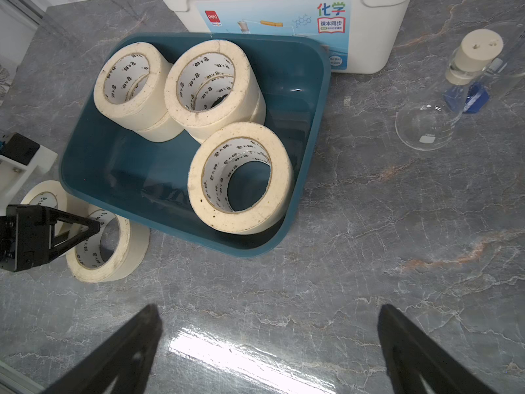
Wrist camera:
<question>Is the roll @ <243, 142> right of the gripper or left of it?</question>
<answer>left</answer>
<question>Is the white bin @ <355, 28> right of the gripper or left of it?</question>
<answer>right</answer>
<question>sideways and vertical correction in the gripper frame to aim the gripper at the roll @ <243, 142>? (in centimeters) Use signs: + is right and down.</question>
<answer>-2.8, -2.1</answer>
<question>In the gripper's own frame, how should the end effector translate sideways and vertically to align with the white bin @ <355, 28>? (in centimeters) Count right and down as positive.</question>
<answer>9.2, -12.7</answer>
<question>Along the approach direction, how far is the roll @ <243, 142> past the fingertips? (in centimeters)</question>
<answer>18.9</answer>
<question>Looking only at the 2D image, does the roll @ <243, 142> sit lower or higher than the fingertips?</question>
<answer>higher</answer>
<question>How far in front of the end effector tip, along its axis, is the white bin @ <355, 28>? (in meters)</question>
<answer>0.221</answer>
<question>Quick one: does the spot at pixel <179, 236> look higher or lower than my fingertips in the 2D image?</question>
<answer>higher</answer>
